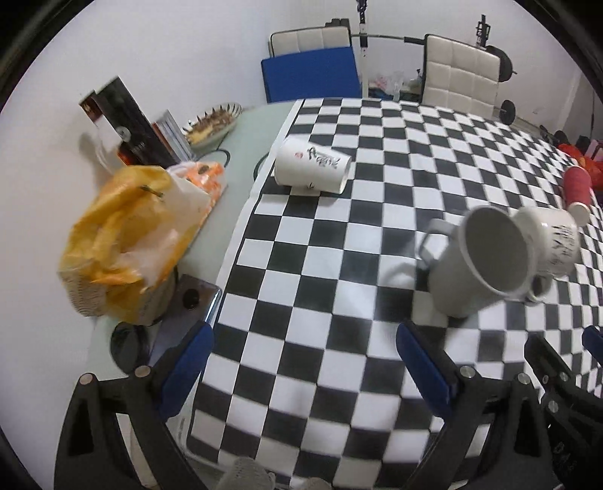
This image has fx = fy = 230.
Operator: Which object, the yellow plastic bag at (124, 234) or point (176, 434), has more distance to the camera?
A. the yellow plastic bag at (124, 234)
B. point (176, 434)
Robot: B.
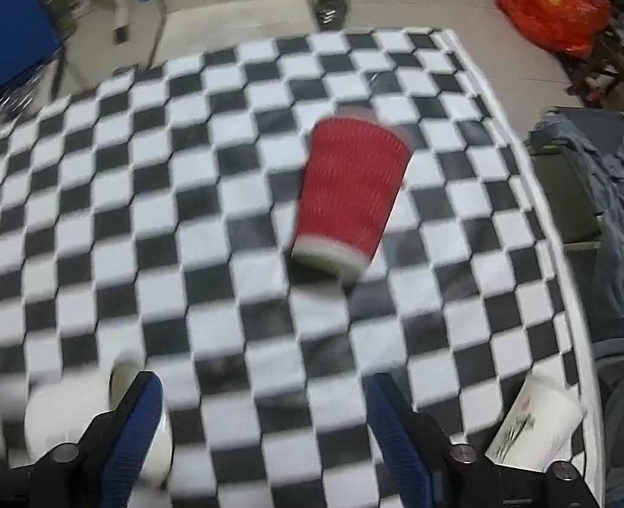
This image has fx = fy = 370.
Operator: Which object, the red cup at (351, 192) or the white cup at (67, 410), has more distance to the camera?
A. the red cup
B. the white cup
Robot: A.
